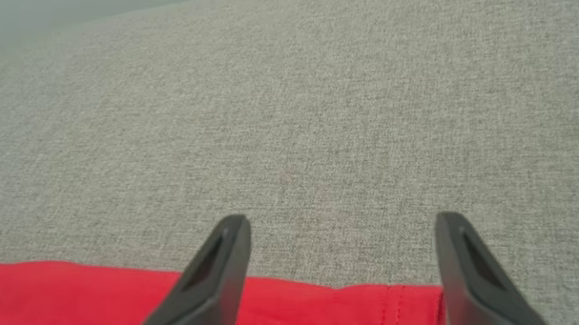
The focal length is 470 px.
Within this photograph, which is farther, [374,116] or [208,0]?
[208,0]

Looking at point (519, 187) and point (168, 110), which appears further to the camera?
point (168, 110)

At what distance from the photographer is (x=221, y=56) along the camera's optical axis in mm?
294

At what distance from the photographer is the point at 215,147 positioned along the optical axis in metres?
0.236

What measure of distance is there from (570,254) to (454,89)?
0.305 ft

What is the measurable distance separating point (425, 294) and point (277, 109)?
128mm

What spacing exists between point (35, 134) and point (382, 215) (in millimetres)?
234

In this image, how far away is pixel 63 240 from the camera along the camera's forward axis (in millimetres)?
231

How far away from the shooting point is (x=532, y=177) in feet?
0.549

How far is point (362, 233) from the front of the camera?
17.6cm

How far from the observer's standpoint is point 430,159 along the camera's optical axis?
0.616ft

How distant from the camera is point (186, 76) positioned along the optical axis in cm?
29.0

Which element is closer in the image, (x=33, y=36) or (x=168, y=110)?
(x=168, y=110)

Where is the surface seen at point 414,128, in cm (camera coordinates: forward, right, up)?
(20.2, 5.5, 1.5)

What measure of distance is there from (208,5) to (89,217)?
199mm

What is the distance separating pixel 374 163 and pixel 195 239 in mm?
83

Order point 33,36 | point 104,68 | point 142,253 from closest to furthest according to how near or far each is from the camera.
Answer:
point 142,253 → point 104,68 → point 33,36

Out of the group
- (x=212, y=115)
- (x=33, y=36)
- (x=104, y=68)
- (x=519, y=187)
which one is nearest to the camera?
(x=519, y=187)

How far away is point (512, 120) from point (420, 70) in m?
0.055

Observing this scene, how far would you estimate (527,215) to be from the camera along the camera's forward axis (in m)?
0.159

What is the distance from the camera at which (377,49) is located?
249 millimetres

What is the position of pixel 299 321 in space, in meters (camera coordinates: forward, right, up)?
(0.151, 0.004, -0.052)

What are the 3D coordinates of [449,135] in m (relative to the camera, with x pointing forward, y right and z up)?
(0.193, 0.068, 0.011)
